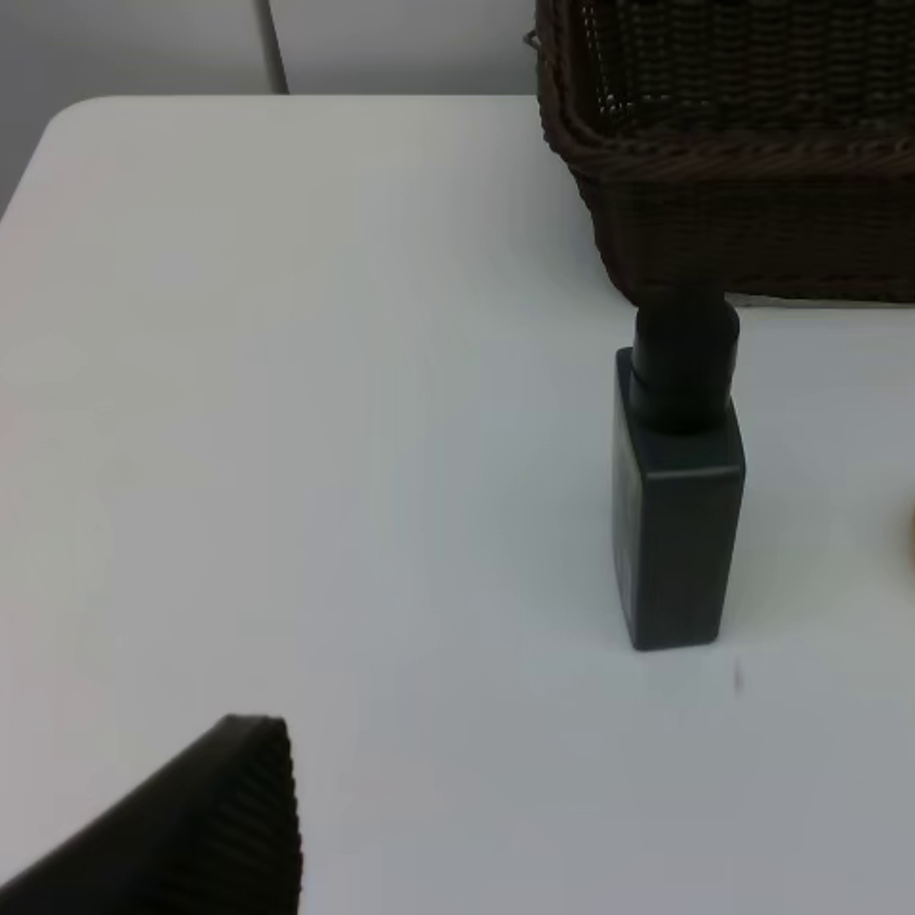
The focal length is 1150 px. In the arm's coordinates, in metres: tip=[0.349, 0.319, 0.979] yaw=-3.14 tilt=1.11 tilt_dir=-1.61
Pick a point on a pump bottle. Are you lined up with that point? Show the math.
Pump bottle: at (679, 517)
Going straight down, the gripper lands: below the image
Error right in the image ≈ 0.033 m
Error up in the image ≈ 0.162 m
Image right, in the arm's axes = (cos(yaw), sin(yaw)) = (cos(-3.14), sin(-3.14)) = (-1.000, -0.002)
Image up, in the arm's axes = (-sin(yaw), cos(yaw)) = (0.002, -1.000)
Move = error right · image right + error up · image up = 0.033 · (-1.000, -0.002) + 0.162 · (0.002, -1.000) = (-0.033, -0.162) m
Goal = tip + move = (0.349, 0.319) + (-0.033, -0.162) = (0.316, 0.157) m
Length of the move = √((-0.033)² + (-0.162)²) = 0.165 m
Lined up (within 0.02 m)? 0.165 ≥ 0.02, so no
